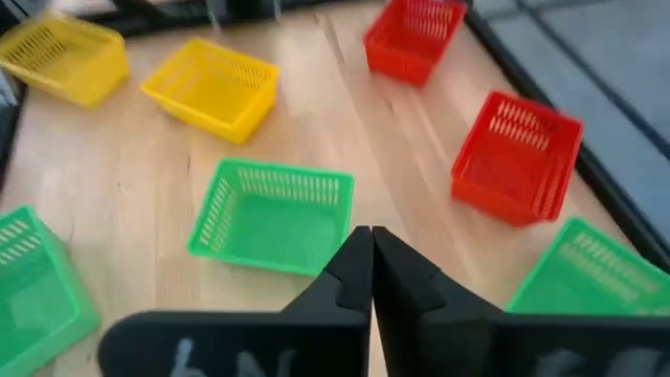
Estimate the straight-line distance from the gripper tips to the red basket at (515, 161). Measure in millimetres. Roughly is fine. 399 mm
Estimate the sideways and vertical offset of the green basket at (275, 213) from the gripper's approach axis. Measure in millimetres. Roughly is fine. left 81 mm / down 115 mm
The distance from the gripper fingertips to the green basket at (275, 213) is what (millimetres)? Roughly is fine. 307 mm
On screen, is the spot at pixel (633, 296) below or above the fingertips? below
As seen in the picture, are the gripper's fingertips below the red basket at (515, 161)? yes
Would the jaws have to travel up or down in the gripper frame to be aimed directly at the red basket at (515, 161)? down
